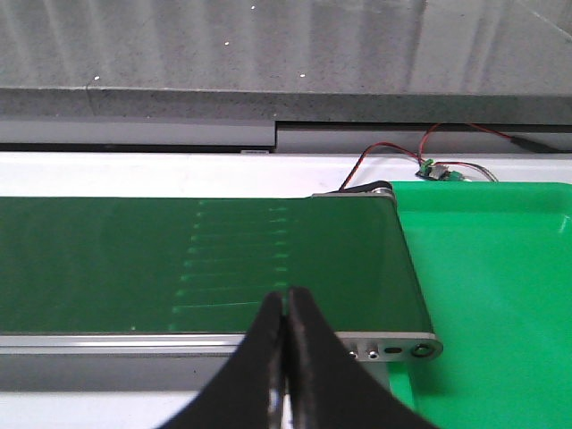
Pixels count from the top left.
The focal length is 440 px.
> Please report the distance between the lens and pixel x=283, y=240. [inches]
14.4 inches
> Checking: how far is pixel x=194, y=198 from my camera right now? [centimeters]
40.9 centimeters
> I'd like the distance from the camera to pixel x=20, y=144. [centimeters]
59.1 centimeters
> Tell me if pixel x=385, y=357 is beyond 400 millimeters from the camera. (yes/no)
No
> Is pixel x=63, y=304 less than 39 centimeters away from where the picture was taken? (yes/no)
Yes
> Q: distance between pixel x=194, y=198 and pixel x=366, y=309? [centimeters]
19.0 centimeters
